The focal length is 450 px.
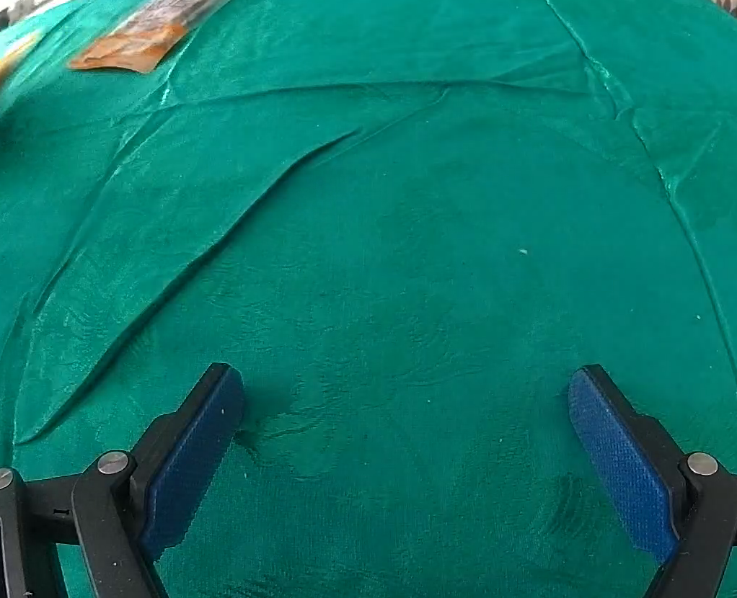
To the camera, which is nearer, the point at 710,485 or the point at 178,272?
the point at 710,485

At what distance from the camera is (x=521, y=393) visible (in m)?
0.12

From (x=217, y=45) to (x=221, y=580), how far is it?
282 millimetres

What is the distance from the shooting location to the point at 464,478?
0.11m

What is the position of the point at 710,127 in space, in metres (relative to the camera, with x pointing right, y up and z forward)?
(0.178, 0.084, 0.165)

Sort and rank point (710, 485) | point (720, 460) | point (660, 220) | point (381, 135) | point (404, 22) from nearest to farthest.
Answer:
point (710, 485) → point (720, 460) → point (660, 220) → point (381, 135) → point (404, 22)

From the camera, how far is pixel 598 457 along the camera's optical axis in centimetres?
8.9

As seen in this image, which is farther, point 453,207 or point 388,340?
point 453,207

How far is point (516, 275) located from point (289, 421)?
83 mm

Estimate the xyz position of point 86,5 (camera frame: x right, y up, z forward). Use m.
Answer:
(-0.345, 0.331, 0.356)

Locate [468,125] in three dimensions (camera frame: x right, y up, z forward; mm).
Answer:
(42, 74, 174)

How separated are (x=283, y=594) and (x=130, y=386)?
0.255 feet

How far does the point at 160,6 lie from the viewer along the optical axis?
25.7 cm

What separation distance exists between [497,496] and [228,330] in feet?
0.30

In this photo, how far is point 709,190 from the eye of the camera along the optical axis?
14.5cm

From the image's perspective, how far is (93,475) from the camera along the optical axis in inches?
2.69

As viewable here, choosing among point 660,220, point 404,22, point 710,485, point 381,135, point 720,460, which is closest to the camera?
point 710,485

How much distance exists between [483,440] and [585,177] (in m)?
0.11

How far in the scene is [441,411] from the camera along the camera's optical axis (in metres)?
0.12

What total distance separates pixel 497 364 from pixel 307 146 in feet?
0.38

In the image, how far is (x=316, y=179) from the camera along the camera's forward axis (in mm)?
164

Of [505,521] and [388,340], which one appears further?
[388,340]

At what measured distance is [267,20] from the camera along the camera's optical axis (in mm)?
251
